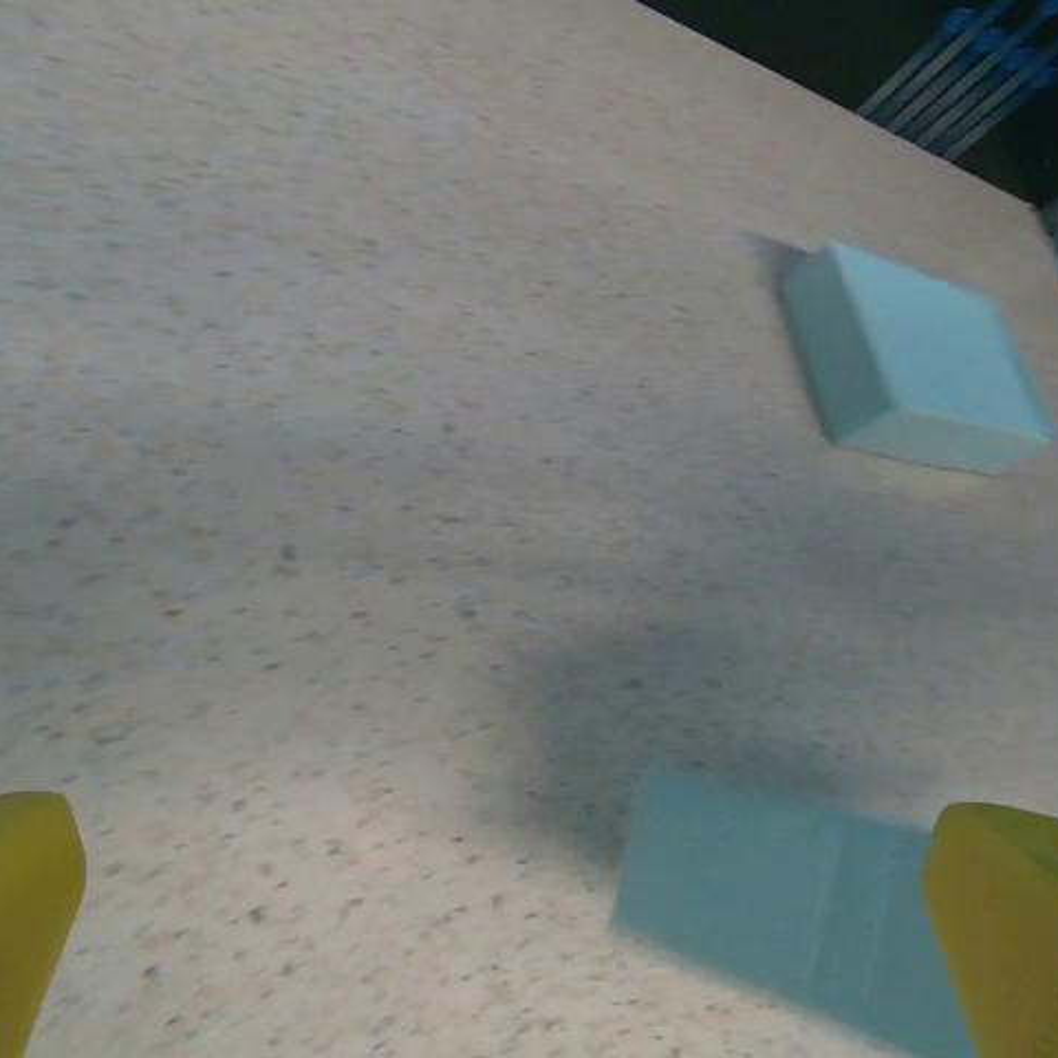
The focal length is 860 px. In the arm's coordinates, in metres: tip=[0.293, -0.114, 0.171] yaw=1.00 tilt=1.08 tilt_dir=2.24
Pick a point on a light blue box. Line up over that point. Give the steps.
Light blue box: at (913, 362)
Going straight down, the gripper lands at: (177, 932)
Gap right in the image ≈ 0.314 m
Gap up in the image ≈ 0.280 m
Image right, in the arm's axes = (cos(yaw), sin(yaw)) = (cos(1.00), sin(1.00)) = (0.540, 0.841)
Image up, in the arm's axes = (-sin(yaw), cos(yaw)) = (-0.841, 0.540)
Move = gap right × image right + gap up × image up = 0.314 × (0.540, 0.841) + 0.280 × (-0.841, 0.540) = (-0.066, 0.415) m
Goal = tip + move = (0.293, -0.114) + (-0.066, 0.415) = (0.227, 0.301) m
Length of the move = √((-0.066)² + 0.415²) = 0.420 m
Lined up before moving (within 0.02 m)? 0.420 ≥ 0.02, so no
